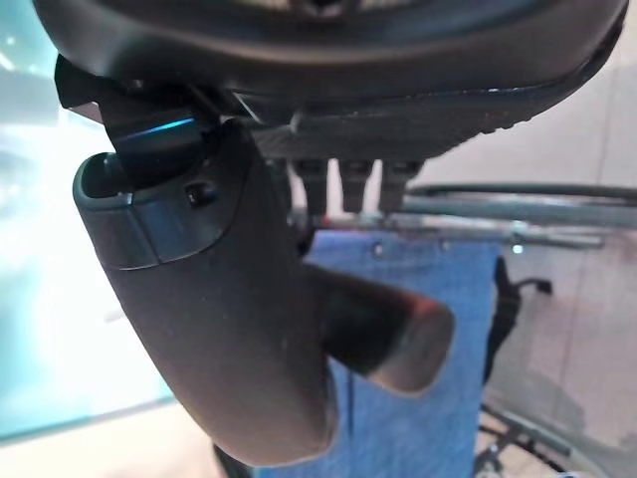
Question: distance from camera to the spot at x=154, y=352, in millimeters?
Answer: 70 millimeters

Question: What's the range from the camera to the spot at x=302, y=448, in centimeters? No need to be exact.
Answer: 9 centimeters

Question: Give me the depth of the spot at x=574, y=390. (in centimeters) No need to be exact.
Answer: 61 centimeters

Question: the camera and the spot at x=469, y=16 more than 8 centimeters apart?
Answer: no

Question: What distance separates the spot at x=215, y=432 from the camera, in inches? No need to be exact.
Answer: 3 inches

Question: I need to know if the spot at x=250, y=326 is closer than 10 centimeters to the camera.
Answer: yes

